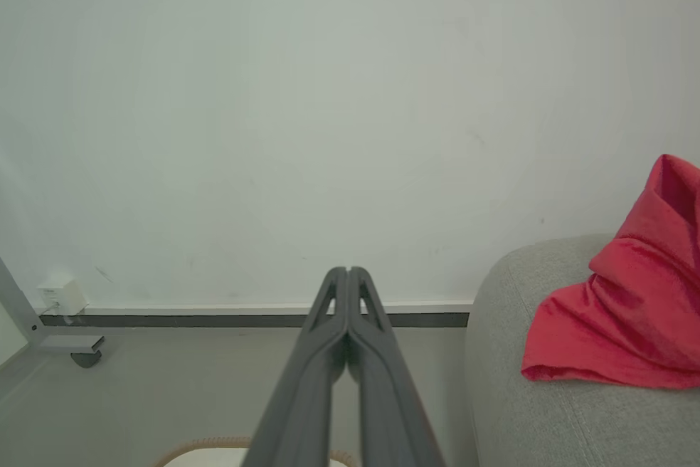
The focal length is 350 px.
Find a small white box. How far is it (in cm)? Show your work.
Location: (60, 290)
Endpoints: (56, 278), (69, 314)
Span in the image = sqrt((69 - 56)^2 + (314 - 278)^2) = 38 px
True span ≈ 10.1 cm
Depth = focal length * true span / span in the image = 350 * 10.1 / 38 = 93.0 cm
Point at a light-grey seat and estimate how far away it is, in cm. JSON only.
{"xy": [566, 431], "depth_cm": 24.5}
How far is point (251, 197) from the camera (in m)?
0.714
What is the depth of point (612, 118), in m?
0.548
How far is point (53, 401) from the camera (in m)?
0.750
